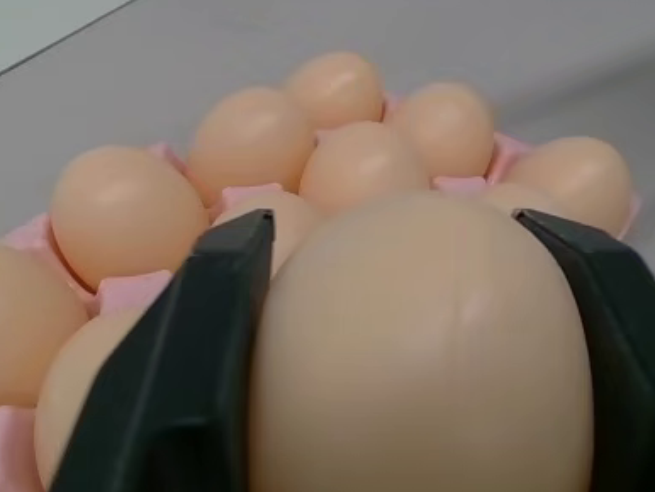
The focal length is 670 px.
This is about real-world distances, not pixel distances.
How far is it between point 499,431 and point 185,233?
5.09 inches

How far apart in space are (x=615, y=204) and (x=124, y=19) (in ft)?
0.891

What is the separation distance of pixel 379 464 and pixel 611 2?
0.445m

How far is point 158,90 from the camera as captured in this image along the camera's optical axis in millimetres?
301

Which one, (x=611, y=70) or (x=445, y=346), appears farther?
(x=611, y=70)

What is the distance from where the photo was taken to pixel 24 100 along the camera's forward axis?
0.942ft

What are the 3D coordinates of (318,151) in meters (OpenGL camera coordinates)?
(-0.003, 0.028, -0.197)

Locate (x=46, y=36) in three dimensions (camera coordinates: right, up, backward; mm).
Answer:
(-144, 108, -335)

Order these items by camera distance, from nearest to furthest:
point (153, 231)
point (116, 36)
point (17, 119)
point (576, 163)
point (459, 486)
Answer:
1. point (459, 486)
2. point (153, 231)
3. point (576, 163)
4. point (17, 119)
5. point (116, 36)

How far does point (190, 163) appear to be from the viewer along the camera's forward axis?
21.0 cm

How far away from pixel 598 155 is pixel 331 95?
0.302 feet

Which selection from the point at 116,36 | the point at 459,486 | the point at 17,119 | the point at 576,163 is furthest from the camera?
the point at 116,36

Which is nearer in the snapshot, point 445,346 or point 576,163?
point 445,346

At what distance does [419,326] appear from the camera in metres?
0.068

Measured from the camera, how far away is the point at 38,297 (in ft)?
0.505

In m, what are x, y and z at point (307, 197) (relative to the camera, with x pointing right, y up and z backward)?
(-0.006, 0.014, -0.193)

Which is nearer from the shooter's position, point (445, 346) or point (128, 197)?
point (445, 346)

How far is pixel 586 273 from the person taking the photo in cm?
7.6

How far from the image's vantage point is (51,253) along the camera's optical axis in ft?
0.565

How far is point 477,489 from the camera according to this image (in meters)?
0.066

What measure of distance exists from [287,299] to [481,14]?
364mm

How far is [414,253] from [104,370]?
0.034 meters

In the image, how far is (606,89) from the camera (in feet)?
1.091
